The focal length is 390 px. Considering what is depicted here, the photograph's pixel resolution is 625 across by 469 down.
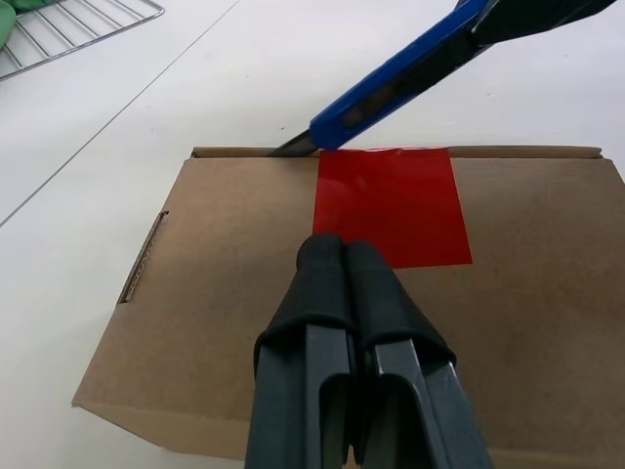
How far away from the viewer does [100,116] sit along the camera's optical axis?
319mm

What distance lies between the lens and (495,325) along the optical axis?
9.6 centimetres

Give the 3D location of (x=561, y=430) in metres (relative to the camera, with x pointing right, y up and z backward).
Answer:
(0.051, -0.040, -0.079)

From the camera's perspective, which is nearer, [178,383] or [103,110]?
[178,383]

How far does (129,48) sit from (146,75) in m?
0.059

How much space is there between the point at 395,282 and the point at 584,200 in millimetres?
77

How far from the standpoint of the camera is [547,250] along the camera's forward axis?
108 mm

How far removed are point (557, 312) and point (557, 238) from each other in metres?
0.024

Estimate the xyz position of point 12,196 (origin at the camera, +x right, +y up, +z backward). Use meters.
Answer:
(-0.211, 0.027, -0.267)

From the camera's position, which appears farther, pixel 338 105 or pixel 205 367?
pixel 338 105

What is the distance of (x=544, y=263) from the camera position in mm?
105

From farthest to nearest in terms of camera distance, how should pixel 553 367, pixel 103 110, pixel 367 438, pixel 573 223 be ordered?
pixel 103 110, pixel 573 223, pixel 553 367, pixel 367 438

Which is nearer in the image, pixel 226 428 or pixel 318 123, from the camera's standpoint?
pixel 226 428

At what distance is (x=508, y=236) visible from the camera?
112 mm

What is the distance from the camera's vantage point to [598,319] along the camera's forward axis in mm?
94

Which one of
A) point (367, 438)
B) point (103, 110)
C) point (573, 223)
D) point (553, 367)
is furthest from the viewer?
point (103, 110)

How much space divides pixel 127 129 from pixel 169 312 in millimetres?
243

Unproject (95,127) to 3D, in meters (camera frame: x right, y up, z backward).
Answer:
(-0.176, 0.087, -0.308)

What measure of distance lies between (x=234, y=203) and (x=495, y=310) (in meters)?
0.086

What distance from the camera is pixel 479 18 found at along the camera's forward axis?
99 millimetres

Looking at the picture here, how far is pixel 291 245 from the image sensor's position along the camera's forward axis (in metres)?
0.118

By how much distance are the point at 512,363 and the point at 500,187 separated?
0.194 ft

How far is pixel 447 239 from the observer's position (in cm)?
11.4
